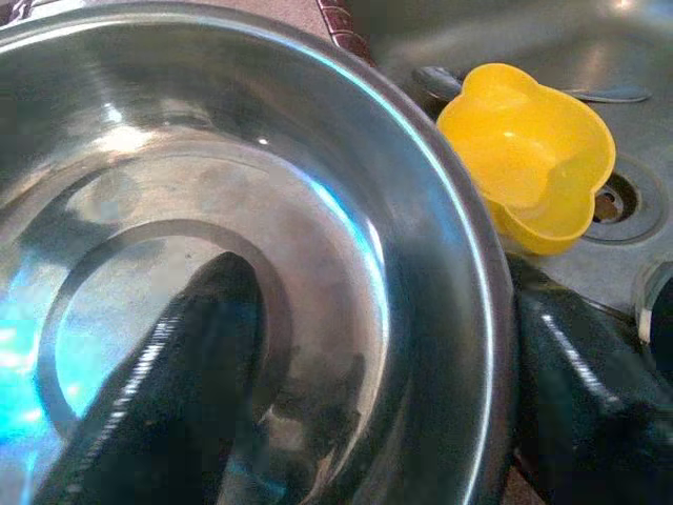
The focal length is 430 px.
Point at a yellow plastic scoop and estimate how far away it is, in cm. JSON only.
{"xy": [536, 149], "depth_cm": 29.5}
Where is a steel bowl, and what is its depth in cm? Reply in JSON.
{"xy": [176, 136], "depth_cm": 12.7}
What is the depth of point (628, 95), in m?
0.348
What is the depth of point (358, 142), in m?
0.106
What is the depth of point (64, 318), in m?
0.114
